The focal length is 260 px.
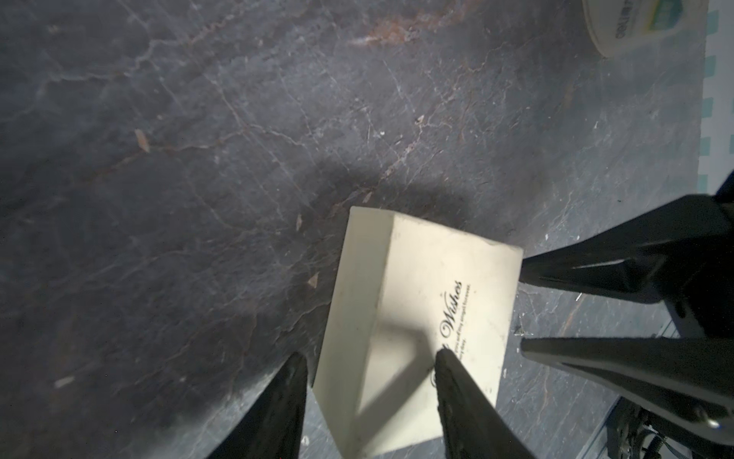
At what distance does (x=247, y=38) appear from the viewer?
3.57 inches

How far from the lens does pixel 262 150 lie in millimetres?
96

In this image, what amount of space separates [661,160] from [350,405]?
18.32 inches

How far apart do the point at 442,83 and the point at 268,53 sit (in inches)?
3.45

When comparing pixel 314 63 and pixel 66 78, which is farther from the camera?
pixel 314 63

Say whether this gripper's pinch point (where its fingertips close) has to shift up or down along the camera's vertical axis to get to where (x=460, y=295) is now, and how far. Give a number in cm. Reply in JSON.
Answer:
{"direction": "up", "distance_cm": 2.3}

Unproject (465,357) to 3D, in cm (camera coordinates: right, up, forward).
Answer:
(4.0, -5.3, 10.8)

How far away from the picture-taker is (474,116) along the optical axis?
5.91 inches

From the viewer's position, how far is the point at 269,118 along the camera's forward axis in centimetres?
9.6

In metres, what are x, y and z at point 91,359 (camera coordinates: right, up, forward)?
(-0.084, -0.039, 0.077)

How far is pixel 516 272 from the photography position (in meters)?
0.12

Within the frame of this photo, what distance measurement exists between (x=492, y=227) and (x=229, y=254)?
5.87 inches

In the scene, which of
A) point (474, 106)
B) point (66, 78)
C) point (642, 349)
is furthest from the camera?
point (474, 106)

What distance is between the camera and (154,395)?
0.09m

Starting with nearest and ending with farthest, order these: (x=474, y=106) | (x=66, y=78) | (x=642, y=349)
(x=66, y=78) < (x=642, y=349) < (x=474, y=106)

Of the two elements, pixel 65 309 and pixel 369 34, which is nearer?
pixel 65 309

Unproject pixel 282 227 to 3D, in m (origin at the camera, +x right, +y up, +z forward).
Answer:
(-0.035, -0.001, 0.102)

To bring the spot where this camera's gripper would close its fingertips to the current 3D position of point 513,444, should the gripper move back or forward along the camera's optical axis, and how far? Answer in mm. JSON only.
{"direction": "back", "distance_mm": 38}

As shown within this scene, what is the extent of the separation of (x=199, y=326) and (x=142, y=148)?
58 mm

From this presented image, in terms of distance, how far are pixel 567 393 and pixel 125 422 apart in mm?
322

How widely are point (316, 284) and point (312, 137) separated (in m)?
0.06

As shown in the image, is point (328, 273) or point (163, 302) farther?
point (328, 273)

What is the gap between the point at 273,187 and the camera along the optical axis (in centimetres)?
9.9

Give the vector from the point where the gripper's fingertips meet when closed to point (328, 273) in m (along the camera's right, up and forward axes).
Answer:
(-0.018, 0.030, 0.018)

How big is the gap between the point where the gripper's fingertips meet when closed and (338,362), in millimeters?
13

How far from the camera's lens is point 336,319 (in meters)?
0.11

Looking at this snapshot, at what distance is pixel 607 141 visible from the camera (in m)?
0.24
